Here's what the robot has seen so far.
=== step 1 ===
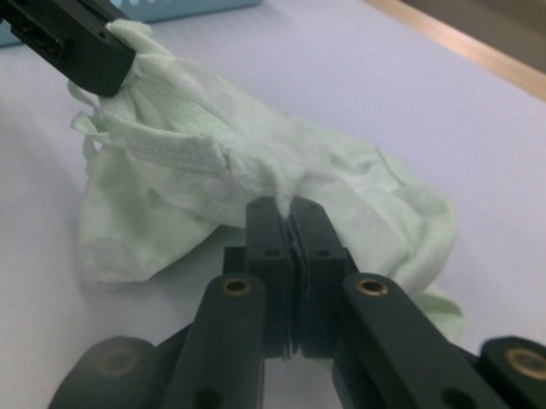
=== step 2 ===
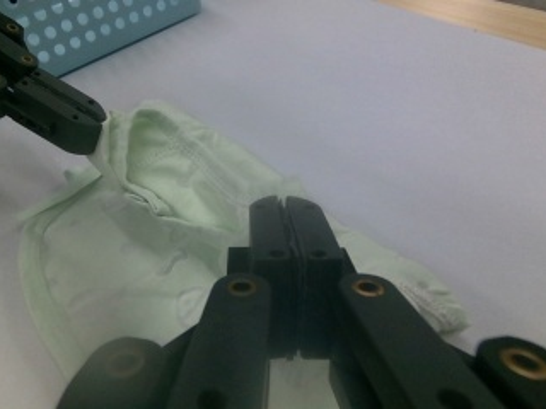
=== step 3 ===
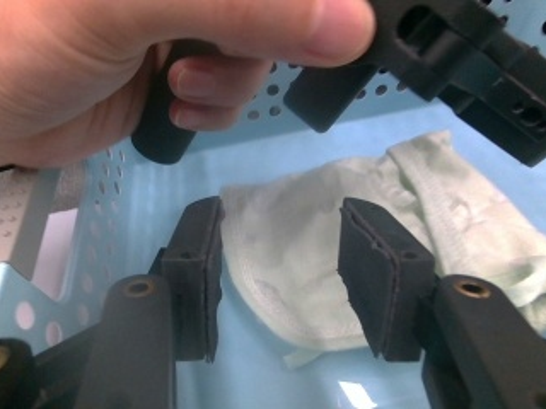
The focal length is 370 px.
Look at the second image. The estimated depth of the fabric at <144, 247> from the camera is 192 mm.
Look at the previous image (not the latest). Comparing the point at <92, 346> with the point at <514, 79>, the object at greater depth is the point at <514, 79>.
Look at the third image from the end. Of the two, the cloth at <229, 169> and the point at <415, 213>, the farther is the point at <415, 213>.
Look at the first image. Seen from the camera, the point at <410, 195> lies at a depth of 176 mm.
